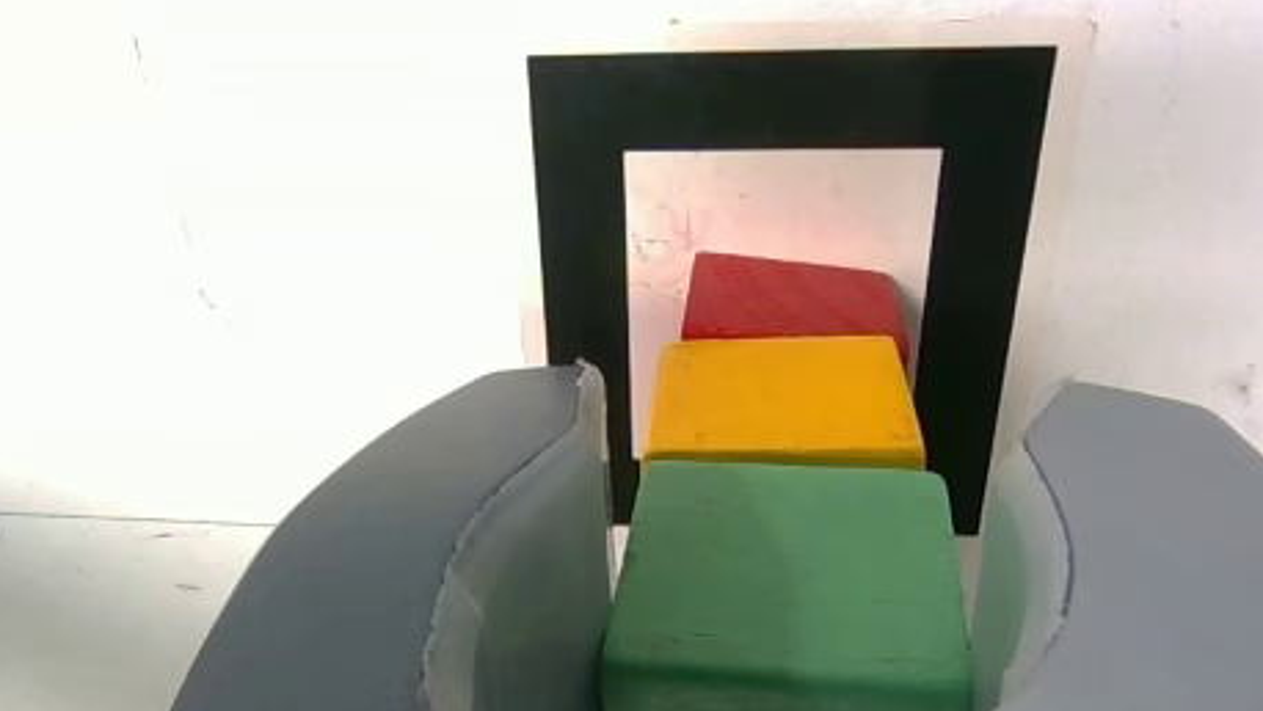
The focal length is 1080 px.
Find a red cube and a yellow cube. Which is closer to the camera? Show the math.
Red cube: at (745, 296), depth ≈ 20.5 cm
Yellow cube: at (781, 398), depth ≈ 16.9 cm
Comparison: 16.9 < 20.5
Answer: yellow cube
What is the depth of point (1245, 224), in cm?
20.5
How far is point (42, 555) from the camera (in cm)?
28.5
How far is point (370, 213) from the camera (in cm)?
22.6
